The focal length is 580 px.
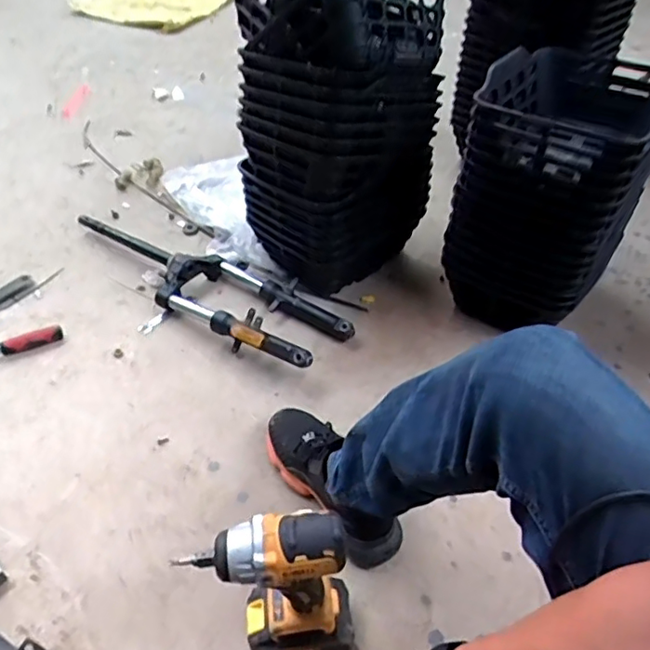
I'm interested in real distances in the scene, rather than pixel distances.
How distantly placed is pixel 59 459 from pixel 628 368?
1.001 metres

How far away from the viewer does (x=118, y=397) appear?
101.8 cm

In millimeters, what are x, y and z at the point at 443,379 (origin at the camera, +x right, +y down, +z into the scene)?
(114, 53, 552)

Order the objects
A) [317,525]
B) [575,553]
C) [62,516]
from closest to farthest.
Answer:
[575,553] < [317,525] < [62,516]

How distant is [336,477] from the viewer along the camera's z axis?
724 millimetres

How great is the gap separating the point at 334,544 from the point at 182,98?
1.826 metres

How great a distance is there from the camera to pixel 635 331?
1.126m

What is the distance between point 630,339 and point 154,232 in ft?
3.359

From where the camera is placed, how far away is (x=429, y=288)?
1241 mm

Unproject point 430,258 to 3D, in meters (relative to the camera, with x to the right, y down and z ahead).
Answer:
(0.236, -0.150, 1.292)

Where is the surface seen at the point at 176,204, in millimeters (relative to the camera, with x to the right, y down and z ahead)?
(-362, -294, 1430)

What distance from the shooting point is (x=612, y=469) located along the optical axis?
0.401m

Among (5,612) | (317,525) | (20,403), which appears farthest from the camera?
(20,403)

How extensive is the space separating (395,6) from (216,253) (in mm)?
611

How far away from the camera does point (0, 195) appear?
57.73 inches

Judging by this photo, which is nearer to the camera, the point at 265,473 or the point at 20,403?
the point at 265,473

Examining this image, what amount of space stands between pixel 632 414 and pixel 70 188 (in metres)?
1.450

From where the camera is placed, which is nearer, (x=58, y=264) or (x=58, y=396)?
(x=58, y=396)

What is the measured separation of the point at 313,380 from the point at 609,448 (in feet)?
2.188

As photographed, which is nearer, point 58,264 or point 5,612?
point 5,612

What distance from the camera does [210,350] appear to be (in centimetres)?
109.9

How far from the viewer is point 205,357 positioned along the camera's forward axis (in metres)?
1.085

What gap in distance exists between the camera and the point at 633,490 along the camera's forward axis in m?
0.396
